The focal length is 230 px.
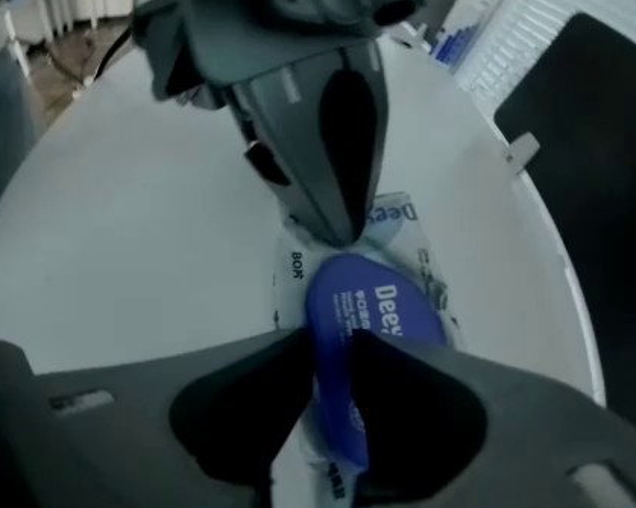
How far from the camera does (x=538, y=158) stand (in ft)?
0.731

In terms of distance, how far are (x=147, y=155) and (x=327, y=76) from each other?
155 mm

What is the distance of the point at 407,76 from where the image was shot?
0.967 feet

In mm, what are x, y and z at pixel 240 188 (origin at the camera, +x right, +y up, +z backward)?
(-54, 44, -150)

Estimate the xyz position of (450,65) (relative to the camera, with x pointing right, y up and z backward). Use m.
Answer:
(0.319, 0.448, -0.385)

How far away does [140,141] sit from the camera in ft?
0.491

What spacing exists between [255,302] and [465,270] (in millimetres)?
155

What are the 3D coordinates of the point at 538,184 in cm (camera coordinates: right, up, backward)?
(31.1, 8.7, -23.1)

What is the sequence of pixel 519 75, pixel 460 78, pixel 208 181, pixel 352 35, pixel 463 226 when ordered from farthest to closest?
pixel 460 78 > pixel 519 75 > pixel 463 226 > pixel 208 181 > pixel 352 35

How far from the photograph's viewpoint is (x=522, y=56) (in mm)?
218

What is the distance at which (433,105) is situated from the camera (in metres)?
0.267

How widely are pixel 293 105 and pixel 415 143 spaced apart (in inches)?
7.74

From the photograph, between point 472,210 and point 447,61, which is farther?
point 447,61

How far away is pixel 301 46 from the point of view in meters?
0.057

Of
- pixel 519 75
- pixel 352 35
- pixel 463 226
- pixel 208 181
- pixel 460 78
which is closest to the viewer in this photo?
pixel 352 35

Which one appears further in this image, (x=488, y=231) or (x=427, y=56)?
(x=427, y=56)

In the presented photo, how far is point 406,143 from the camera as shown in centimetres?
21.1

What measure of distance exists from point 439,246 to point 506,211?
12.2 centimetres

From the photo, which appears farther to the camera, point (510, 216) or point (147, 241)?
point (510, 216)

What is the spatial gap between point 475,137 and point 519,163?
0.082m

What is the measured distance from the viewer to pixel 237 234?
0.138 metres

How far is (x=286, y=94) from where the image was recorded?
65 mm

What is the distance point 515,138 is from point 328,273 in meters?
0.373
